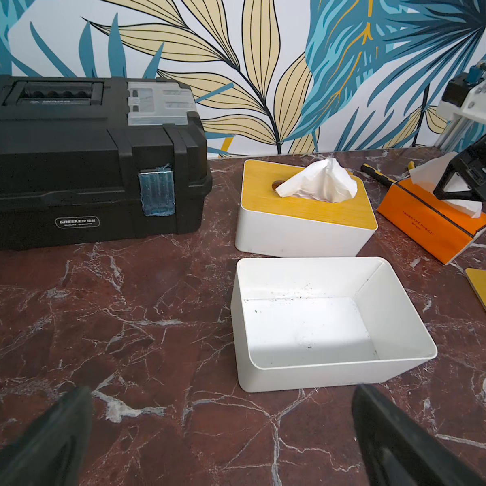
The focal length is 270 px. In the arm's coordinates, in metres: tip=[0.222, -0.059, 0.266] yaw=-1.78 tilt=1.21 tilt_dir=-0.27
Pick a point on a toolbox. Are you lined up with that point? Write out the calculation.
Toolbox: pixel (9, 163)
Going straight down, the gripper lands at: (188, 470)
Error right in the picture ≈ -0.239 m
Error up in the picture ≈ 0.259 m
Picture right, in the arm's axes = (cos(yaw), sin(yaw)) = (cos(-1.78), sin(-1.78)) = (-0.208, -0.978)
Picture up, in the arm's axes = (-sin(yaw), cos(yaw)) = (0.978, -0.208)
Move = error right * picture right + error up * picture up = -0.239 * (-0.208, -0.978) + 0.259 * (0.978, -0.208) = (0.303, 0.180) m
New position = tip + move = (0.222, -0.059) + (0.303, 0.180) = (0.525, 0.121) m
Distance to move = sqrt(0.303^2 + 0.180^2) = 0.352 m
Lined up (within 0.02 m)? 0.352 >= 0.02, so no
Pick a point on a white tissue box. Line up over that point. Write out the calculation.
White tissue box: pixel (328, 326)
Going straight down, the gripper lands at: (188, 470)
Error right in the picture ≈ 0.195 m
Error up in the picture ≈ 0.158 m
Picture right, in the arm's axes = (cos(yaw), sin(yaw)) = (cos(-1.78), sin(-1.78)) = (-0.208, -0.978)
Picture up, in the arm's axes = (-sin(yaw), cos(yaw)) = (0.978, -0.208)
Move = error right * picture right + error up * picture up = 0.195 * (-0.208, -0.978) + 0.158 * (0.978, -0.208) = (0.114, -0.224) m
New position = tip + move = (0.222, -0.059) + (0.114, -0.224) = (0.336, -0.283) m
Distance to move = sqrt(0.114^2 + (-0.224)^2) = 0.251 m
Lined up before moving (within 0.02 m)? 0.251 >= 0.02, so no
